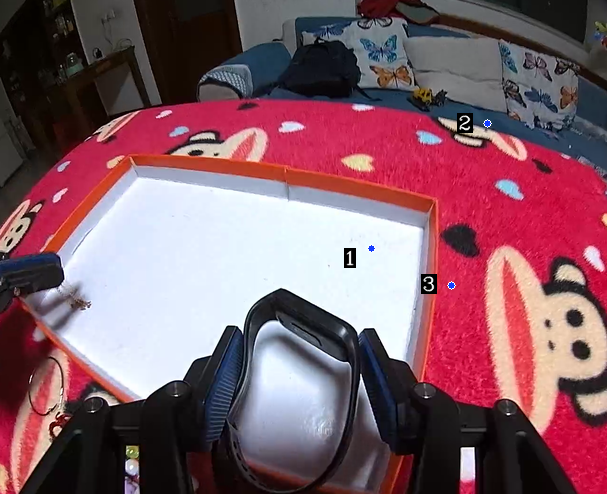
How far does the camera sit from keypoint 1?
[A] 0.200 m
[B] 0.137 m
[A]
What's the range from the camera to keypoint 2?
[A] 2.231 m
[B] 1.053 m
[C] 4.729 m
[B]
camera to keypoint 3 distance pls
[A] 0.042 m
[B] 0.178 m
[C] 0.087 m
[B]
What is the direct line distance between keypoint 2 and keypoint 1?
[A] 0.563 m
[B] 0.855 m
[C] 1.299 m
[C]
